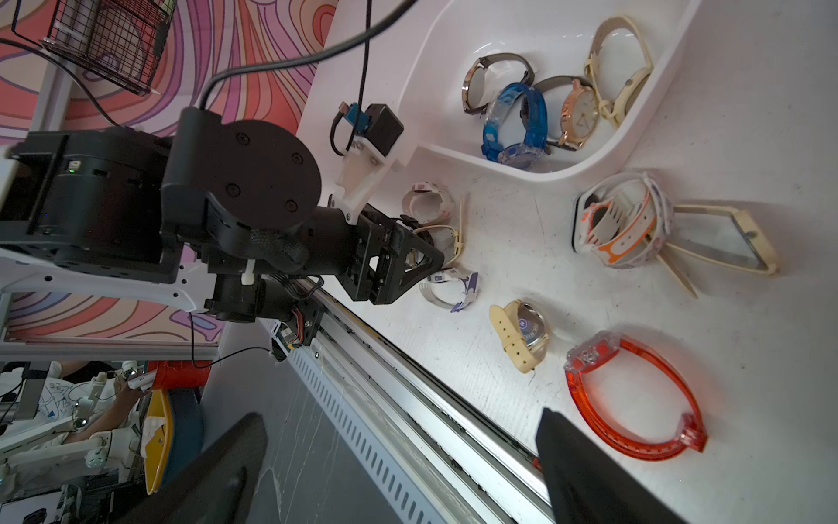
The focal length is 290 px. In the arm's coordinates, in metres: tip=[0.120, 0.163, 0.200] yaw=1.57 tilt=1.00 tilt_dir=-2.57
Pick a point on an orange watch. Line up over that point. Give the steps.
Orange watch: at (586, 357)
Going straight down, the gripper lands at: (567, 393)
Gap right in the picture ≈ 0.024 m
Gap up in the picture ≈ 0.025 m
Picture right, in the arm's axes = (cos(yaw), sin(yaw)) = (cos(1.57), sin(1.57)) = (0.001, 1.000)
Picture up, in the arm's axes = (-sin(yaw), cos(yaw)) = (-1.000, 0.001)
Move = gap right × picture right + gap up × picture up = 0.024 × (0.001, 1.000) + 0.025 × (-1.000, 0.001) = (-0.025, 0.024) m
New position = tip + move = (0.120, 0.163) + (-0.025, 0.024) = (0.095, 0.187) m
Length of the move = √((-0.025)² + 0.024²) = 0.035 m
Lined up to begin with (within 0.02 m)? 0.035 ≥ 0.02, so no
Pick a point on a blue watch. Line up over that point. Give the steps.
Blue watch: at (519, 155)
Going straight down, the gripper lands at: (567, 393)
Gap right in the picture ≈ -0.003 m
Gap up in the picture ≈ 0.192 m
Picture right, in the arm's axes = (cos(yaw), sin(yaw)) = (cos(1.57), sin(1.57)) = (0.001, 1.000)
Picture up, in the arm's axes = (-sin(yaw), cos(yaw)) = (-1.000, 0.001)
Move = gap right × picture right + gap up × picture up = -0.003 × (0.001, 1.000) + 0.192 × (-1.000, 0.001) = (-0.192, -0.003) m
New position = tip + move = (0.120, 0.163) + (-0.192, -0.003) = (-0.072, 0.160) m
Length of the move = √((-0.192)² + (-0.003)²) = 0.192 m
Lined up to begin with (within 0.02 m)? 0.192 ≥ 0.02, so no
